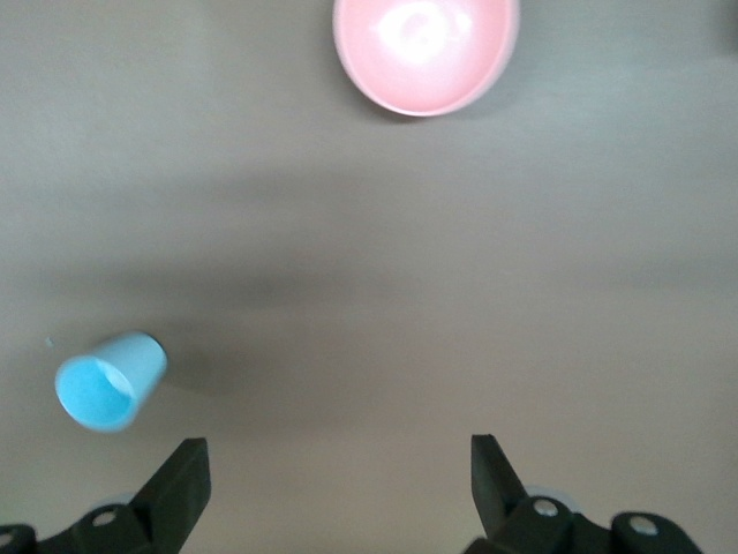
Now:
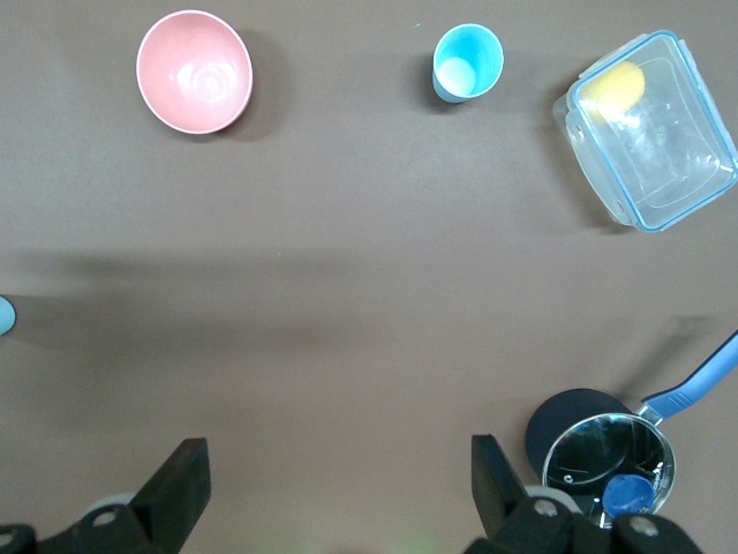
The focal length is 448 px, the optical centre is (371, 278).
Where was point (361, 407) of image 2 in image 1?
[598, 453]
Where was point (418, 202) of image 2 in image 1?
[713, 192]
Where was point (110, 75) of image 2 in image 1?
[275, 33]
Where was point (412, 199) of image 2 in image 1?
[705, 187]
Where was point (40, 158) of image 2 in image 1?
[186, 159]
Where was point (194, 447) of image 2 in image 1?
on the gripper
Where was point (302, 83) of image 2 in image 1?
[560, 24]
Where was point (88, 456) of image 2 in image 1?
[258, 508]
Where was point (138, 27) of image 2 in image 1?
out of view
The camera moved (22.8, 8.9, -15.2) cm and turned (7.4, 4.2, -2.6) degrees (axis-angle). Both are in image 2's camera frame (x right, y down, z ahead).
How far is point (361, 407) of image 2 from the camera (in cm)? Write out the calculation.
Match in image 1: (598, 453)
Lens distortion: small
With the camera's turn undone = (598, 453) rotated by (-7.4, -4.2, 2.6) degrees = (561, 526)
Shift in x = 561 − 361 = 200 px
Pixels from centre = 561 − 371 = 190 px
Depth = (focal length × move right − pixels from centre × move ahead) ÷ shift = (448 × 22.8 − 190 × (-15.2)) ÷ 200 = (10214.4 − (-2888)) ÷ 200 = 13102.4 ÷ 200 = 65.5 cm
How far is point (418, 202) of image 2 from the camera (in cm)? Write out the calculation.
Match in image 1: (713, 192)
Lens distortion: small
With the camera's turn undone = (713, 192) rotated by (-7.4, -4.2, 2.6) degrees = (662, 267)
Shift in x = 662 − 418 = 244 px
Pixels from centre = 662 − 371 = 291 px
Depth = (focal length × move right − pixels from centre × move ahead) ÷ shift = (448 × 22.8 − 291 × (-15.2)) ÷ 244 = (10214.4 − (-4423.2)) ÷ 244 = 14637.6 ÷ 244 = 60.0 cm
